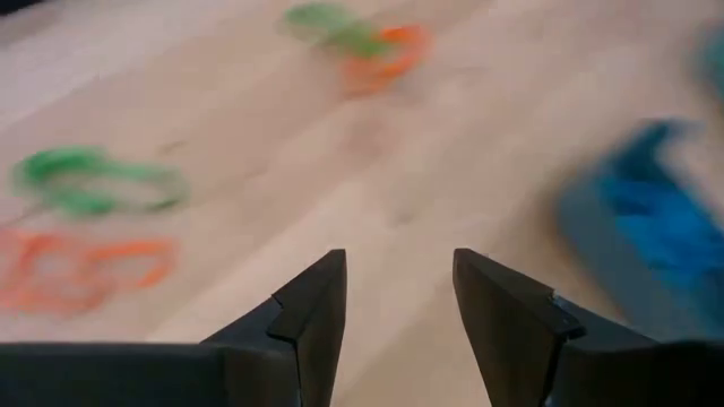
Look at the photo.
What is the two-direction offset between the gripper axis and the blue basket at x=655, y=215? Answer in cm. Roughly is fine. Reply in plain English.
Aligning the claw with the blue basket at x=655, y=215 in the gripper's own frame takes 19 cm to the right and 4 cm down.
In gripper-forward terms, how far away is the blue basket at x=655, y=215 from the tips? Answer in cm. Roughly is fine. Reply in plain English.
Moving straight along its axis, the tool tip reaches the level of the blue basket at x=655, y=215 after 14 cm.
